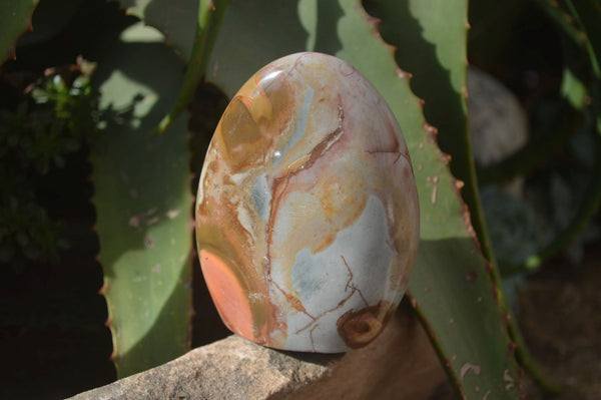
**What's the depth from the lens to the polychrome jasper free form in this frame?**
0.366m

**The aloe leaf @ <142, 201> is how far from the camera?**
0.462m

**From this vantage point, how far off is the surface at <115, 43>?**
0.514m

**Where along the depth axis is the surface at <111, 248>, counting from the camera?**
0.452m

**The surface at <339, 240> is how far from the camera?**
0.368m

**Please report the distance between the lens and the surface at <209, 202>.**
0.388m

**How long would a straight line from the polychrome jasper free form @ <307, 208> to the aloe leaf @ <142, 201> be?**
0.122m

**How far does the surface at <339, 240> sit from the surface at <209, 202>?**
0.056m

